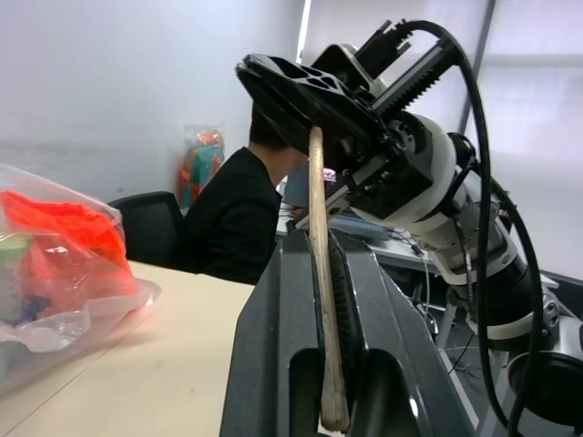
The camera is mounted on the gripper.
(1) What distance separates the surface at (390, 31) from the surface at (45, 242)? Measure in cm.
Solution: 37.8 centimeters
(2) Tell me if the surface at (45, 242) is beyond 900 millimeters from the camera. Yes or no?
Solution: no
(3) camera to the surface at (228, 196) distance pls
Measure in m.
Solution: 0.882 meters
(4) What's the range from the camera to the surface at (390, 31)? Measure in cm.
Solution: 20.1 centimeters
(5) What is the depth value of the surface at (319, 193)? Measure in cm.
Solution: 10.6 centimeters
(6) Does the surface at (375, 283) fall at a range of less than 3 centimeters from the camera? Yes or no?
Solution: no
